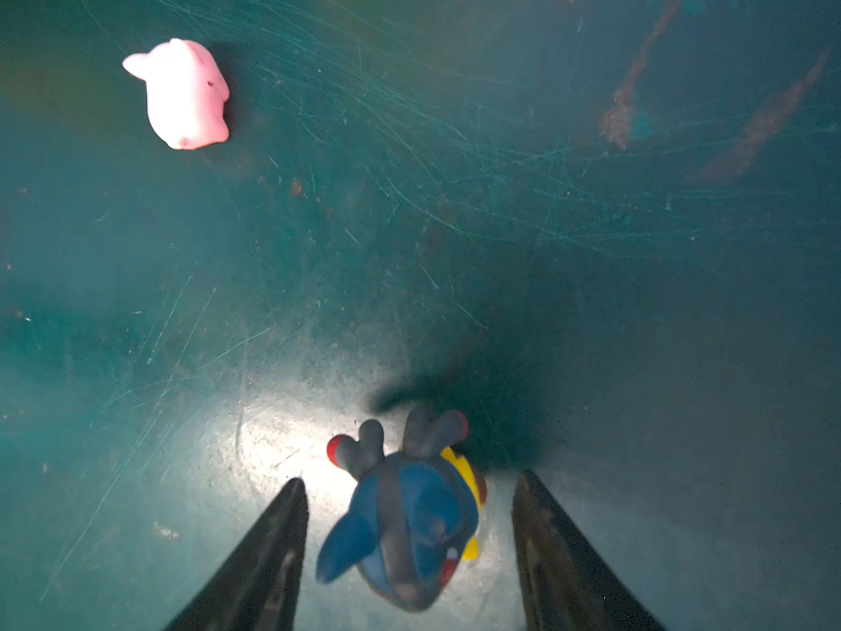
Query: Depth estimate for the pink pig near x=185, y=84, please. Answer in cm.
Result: 15.1 centimetres
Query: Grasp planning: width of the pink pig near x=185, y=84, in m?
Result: 0.035 metres
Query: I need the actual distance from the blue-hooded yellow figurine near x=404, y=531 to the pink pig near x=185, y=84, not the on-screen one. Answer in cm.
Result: 17.7 centimetres
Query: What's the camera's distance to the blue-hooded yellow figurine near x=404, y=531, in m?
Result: 0.086 metres
